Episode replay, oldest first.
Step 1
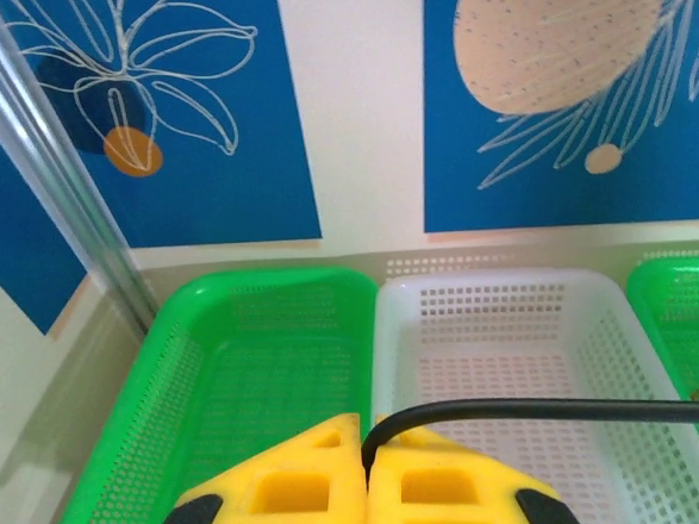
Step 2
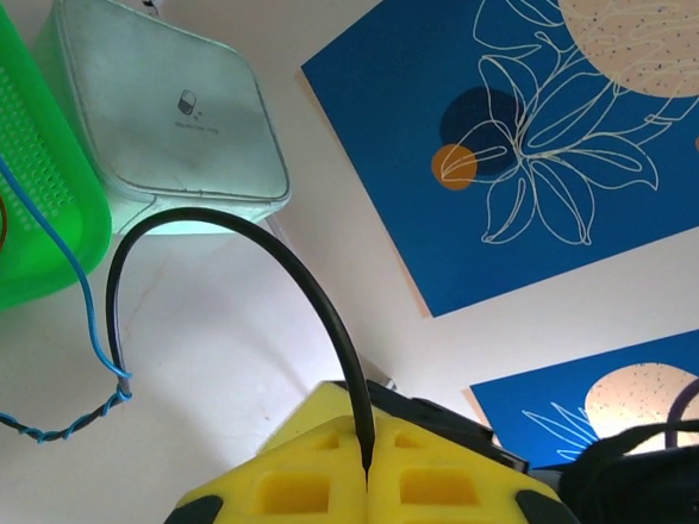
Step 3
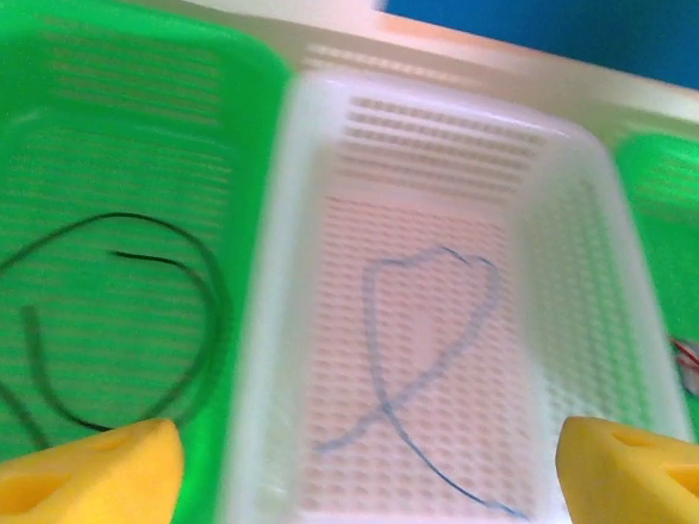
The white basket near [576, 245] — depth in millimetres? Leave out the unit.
374

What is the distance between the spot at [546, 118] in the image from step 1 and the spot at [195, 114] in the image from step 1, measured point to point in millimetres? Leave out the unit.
351

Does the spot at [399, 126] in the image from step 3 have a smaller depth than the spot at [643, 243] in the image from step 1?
yes

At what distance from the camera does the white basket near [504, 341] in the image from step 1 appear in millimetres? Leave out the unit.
568

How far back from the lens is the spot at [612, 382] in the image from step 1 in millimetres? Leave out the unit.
468

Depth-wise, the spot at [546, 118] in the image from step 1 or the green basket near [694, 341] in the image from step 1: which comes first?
spot at [546, 118] in the image from step 1

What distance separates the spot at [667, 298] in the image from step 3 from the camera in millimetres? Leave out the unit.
454

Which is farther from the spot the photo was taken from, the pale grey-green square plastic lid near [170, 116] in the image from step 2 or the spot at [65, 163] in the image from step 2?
pale grey-green square plastic lid near [170, 116] in the image from step 2

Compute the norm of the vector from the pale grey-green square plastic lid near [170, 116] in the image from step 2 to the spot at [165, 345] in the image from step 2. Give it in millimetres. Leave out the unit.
243

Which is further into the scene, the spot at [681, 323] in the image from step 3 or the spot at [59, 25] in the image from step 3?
spot at [681, 323] in the image from step 3

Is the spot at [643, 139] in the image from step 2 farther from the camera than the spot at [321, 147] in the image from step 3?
yes

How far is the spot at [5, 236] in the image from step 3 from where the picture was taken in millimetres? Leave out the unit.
347

